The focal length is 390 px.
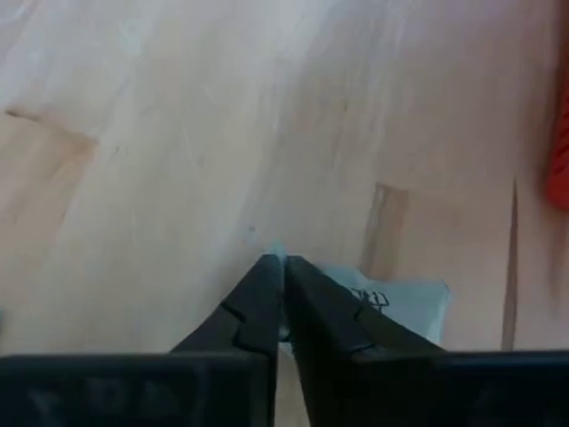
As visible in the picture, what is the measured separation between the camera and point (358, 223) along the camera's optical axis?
117 mm

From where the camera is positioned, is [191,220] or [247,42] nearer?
[191,220]

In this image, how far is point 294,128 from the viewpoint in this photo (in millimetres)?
124

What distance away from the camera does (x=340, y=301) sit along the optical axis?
0.077 metres

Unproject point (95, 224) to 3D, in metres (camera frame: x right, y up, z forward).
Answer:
(-0.055, -0.003, 0.107)

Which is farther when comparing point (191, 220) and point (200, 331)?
point (191, 220)

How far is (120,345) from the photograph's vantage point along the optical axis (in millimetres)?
99

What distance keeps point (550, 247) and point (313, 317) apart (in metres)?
0.088

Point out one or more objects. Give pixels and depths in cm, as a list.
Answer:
- Truvia sachet [398,301]: 11.0 cm

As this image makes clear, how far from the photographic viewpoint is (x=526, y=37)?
14.6 centimetres

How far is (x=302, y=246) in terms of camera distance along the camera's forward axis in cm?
11.3

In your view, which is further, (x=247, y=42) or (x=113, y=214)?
(x=247, y=42)

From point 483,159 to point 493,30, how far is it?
54mm

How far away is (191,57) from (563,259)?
0.132m

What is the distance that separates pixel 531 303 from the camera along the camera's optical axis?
0.381 feet

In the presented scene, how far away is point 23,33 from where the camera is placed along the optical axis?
123mm

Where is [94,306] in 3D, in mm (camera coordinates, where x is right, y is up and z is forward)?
(-52, -25, 101)
